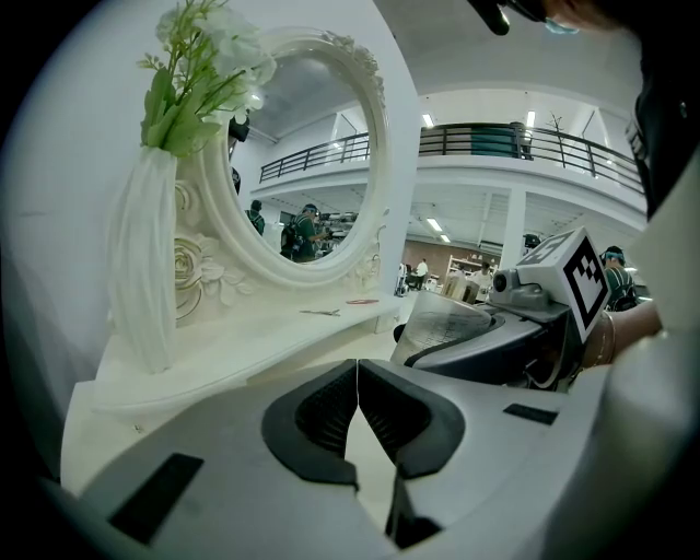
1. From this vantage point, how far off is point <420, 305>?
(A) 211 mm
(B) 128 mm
B
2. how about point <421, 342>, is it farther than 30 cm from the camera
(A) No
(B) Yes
A
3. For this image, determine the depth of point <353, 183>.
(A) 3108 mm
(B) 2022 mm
A
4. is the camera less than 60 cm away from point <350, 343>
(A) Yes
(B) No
A
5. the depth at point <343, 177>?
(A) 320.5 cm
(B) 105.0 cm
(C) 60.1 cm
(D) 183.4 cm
A
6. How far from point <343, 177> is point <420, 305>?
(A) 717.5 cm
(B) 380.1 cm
B
